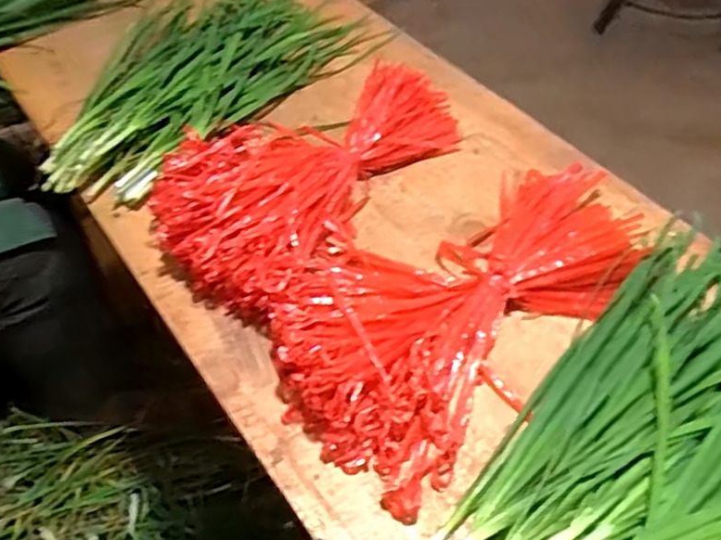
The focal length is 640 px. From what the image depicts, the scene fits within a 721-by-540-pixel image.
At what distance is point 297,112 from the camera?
70.9 cm

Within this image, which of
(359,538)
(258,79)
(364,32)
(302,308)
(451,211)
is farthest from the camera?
(364,32)

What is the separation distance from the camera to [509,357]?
51.9 cm

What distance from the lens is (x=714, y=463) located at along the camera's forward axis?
15.61 inches

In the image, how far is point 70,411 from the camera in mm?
1012

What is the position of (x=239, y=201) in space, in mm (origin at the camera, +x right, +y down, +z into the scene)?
(-103, -58, 535)

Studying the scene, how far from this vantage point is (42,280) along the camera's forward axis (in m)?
0.78

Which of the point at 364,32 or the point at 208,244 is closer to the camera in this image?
the point at 208,244

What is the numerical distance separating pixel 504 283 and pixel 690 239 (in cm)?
20.7

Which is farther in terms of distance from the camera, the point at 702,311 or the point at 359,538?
the point at 702,311

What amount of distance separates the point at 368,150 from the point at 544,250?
0.641ft

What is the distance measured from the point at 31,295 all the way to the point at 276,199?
42.2 centimetres

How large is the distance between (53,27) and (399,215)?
501 mm

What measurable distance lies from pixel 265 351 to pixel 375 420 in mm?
111

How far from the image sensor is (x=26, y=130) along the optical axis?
3.273 ft

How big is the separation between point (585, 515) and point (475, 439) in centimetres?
10.4

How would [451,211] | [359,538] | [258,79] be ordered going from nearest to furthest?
1. [359,538]
2. [451,211]
3. [258,79]

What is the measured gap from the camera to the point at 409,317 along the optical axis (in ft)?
1.65

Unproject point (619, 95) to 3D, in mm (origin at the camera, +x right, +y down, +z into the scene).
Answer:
(683, -463, 1691)

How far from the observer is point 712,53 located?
6.038 feet

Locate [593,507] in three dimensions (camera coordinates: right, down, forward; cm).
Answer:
(14.0, 14.3, 39.6)

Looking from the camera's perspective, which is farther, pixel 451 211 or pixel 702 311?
pixel 451 211

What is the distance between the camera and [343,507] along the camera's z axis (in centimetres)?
44.8
